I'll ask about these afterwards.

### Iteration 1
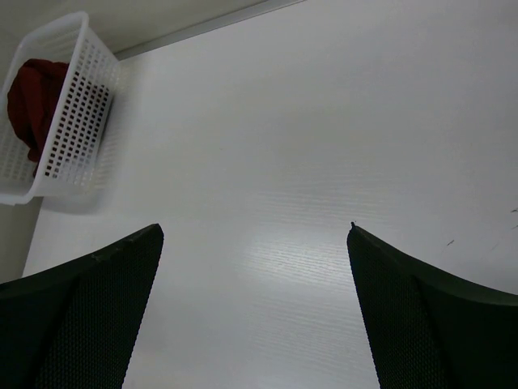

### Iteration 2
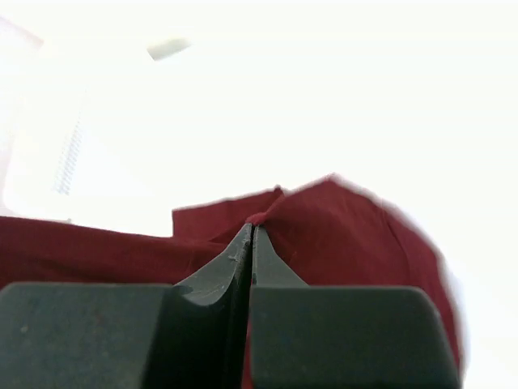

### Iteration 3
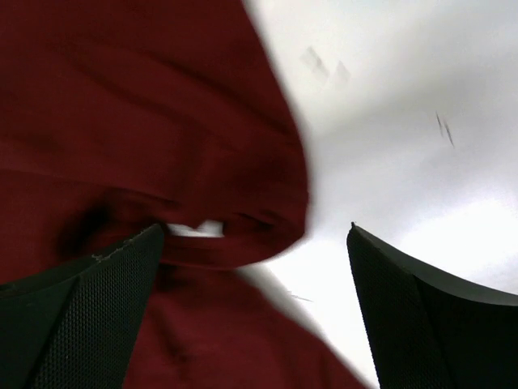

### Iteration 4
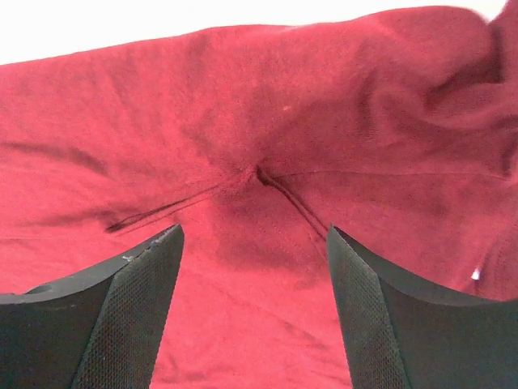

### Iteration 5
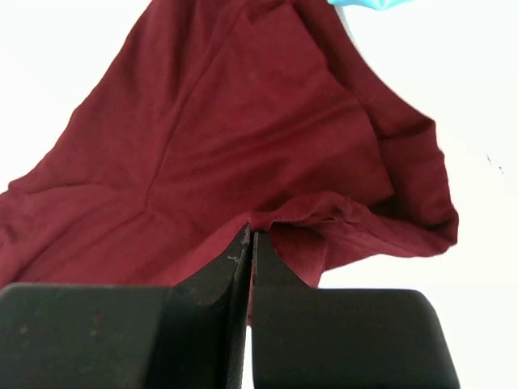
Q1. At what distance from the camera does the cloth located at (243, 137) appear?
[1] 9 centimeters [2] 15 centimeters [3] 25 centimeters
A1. [3]

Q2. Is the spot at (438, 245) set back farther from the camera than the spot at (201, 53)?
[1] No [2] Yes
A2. [1]

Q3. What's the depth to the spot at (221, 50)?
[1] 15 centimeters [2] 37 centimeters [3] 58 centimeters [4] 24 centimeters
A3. [4]

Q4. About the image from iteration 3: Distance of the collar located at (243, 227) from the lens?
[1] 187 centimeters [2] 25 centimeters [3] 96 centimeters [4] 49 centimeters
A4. [2]

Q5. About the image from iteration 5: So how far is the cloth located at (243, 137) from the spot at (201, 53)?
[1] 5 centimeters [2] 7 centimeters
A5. [2]

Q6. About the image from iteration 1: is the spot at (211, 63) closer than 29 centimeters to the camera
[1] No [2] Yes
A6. [1]

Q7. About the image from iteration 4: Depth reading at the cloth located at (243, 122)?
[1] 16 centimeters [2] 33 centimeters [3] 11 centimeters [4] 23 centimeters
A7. [1]

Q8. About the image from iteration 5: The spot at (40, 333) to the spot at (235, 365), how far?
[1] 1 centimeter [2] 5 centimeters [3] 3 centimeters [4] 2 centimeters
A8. [2]

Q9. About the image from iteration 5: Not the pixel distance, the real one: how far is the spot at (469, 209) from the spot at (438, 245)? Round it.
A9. 3 centimeters

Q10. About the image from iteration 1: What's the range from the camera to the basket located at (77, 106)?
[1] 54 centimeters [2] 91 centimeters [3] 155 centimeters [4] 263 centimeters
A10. [1]

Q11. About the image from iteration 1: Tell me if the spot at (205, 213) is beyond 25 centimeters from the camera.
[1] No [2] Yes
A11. [2]

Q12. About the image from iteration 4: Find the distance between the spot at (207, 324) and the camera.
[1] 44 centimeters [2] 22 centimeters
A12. [2]

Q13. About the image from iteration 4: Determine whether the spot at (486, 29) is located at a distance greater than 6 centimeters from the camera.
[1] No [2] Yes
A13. [2]

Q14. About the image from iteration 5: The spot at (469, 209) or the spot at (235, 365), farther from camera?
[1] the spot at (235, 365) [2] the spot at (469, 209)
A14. [2]

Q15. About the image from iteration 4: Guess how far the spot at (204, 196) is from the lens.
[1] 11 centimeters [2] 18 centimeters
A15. [2]

